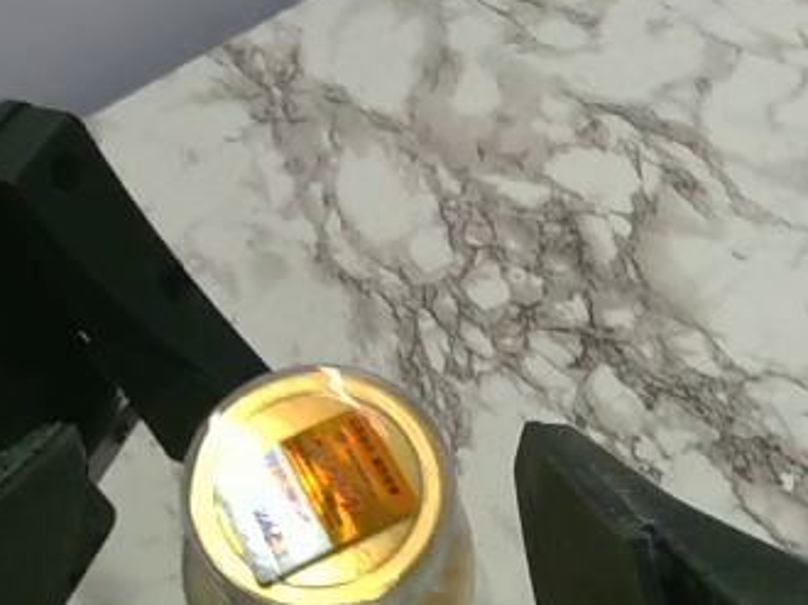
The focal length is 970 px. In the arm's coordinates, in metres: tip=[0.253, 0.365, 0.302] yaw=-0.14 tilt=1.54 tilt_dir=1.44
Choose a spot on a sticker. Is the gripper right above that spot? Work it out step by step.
Sticker: at (309, 496)
Spot straight below the gripper: (300, 441)
Error right in the image ~ 0.003 m
Error up in the image ~ -0.013 m
Image right, in the arm's axes = (cos(yaw), sin(yaw)) = (cos(-0.14), sin(-0.14)) = (0.990, -0.140)
Image up, in the arm's axes = (-sin(yaw), cos(yaw)) = (0.140, 0.990)
Move = error right * image right + error up * image up = 0.003 * (0.990, -0.140) + (-0.013) * (0.140, 0.990) = (0.001, -0.013) m
Goal = tip + move = (0.253, 0.365) + (0.001, -0.013) = (0.254, 0.352) m
Distance to move = sqrt(0.001**2 + (-0.013)**2) = 0.013 m
Lined up (within 0.02 m)? 0.013 < 0.02, so yes
